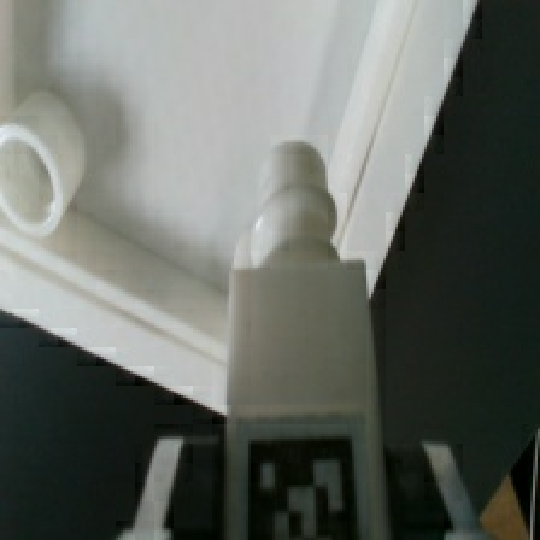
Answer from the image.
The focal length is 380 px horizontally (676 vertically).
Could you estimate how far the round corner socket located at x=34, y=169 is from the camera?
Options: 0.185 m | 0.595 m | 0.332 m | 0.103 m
0.185 m
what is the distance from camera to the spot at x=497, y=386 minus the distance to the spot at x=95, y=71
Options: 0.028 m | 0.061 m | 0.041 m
0.061 m
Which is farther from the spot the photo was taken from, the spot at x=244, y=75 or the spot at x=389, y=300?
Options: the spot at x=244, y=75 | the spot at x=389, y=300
the spot at x=389, y=300
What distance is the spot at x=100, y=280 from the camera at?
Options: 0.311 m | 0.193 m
0.193 m
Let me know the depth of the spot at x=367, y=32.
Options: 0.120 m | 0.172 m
0.172 m
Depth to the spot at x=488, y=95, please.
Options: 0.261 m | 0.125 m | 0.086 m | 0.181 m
0.181 m
